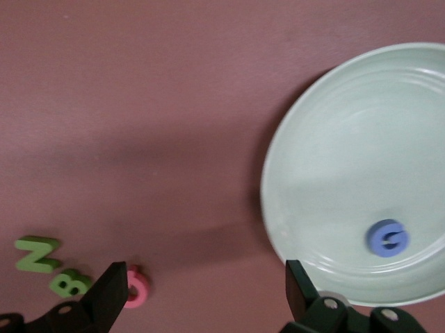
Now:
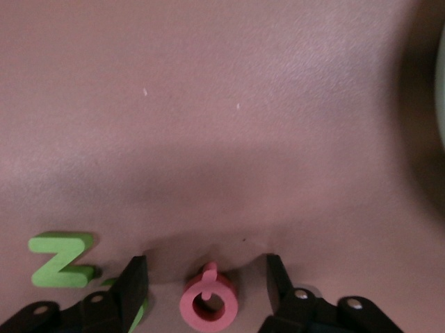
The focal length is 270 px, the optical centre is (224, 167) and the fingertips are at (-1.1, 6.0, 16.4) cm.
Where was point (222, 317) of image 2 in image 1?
[136, 299]
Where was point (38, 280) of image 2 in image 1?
[19, 266]
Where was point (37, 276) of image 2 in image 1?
[19, 263]
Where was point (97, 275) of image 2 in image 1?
[60, 266]
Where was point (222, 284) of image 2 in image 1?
[137, 280]
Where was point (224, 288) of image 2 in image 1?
[138, 282]
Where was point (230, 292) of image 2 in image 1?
[142, 284]
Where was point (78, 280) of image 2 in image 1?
[46, 268]
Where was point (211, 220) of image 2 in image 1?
[135, 240]
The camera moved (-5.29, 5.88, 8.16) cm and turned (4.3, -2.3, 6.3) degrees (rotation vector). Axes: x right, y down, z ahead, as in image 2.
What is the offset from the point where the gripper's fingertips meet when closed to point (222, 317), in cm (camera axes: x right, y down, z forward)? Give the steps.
In image 1: (136, 299)
Lens distortion: small
Corrected for the turn = (136, 299) rotated by (-4.3, 2.3, -6.3) degrees = (161, 332)
Disparity in x = 161 - 222 = -61 px
Pixels from centre = 161 - 224 = -63 px
Depth = (focal length · move right - pixels from centre · move ahead) / disparity = (270 · (-5.29) - (-63) · 8.16) / (-61) = (-1428.3 - (-514.08)) / (-61) = -914.22 / (-61) = 15.0 cm
Right of the camera = (x - centre x) · depth / focal length = (222 - 224) · 15.0 / 270 = -0.1 cm
Down from the camera = (y - centre y) · depth / focal length = (317 - 167) · 15.0 / 270 = 8.3 cm
From the fingertips = (right, down, depth) - fingertips = (-0.1, 8.3, 15.0) - (-1.1, 6.0, 16.4) = (1.0, 2.3, -1.4) cm
Between the fingers? no
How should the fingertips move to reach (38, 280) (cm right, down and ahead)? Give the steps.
In image 1: (19, 266)
Lens distortion: small
Corrected for the turn = (19, 266) rotated by (-4.3, 2.3, -6.3) degrees = (42, 308)
Disparity in y = 308 - 280 = 28 px
Pixels from centre = 308 - 167 = 141 px
Depth = (focal length · move down - pixels from centre · move ahead) / disparity = (270 · 5.88 - 141 · 8.16) / 28 = (1587.6 - 1150.56) / 28 = 437.04 / 28 = 15.6 cm
Right of the camera ≈ -10.8 cm
Down from the camera ≈ 6.7 cm
From the fingertips = (right, down, depth) - fingertips = (-10.8, 6.7, 15.6) - (-1.1, 6.0, 16.4) = (-9.7, 0.7, -0.8) cm
Between the fingers? no
